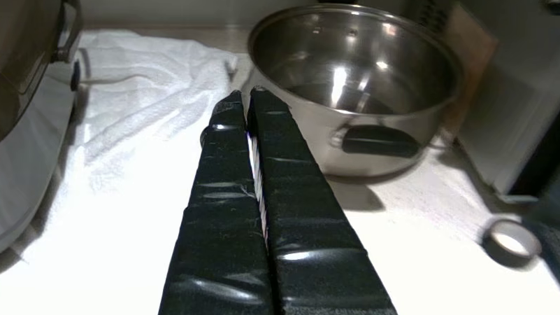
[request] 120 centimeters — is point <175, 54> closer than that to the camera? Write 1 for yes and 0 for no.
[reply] 1
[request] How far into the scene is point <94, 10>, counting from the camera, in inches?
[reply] 26.1
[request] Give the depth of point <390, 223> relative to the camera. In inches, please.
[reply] 19.7
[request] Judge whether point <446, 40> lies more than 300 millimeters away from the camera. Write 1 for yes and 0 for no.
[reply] 1
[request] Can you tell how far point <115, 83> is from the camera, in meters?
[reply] 0.594
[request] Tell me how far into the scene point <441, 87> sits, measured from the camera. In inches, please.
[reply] 21.4
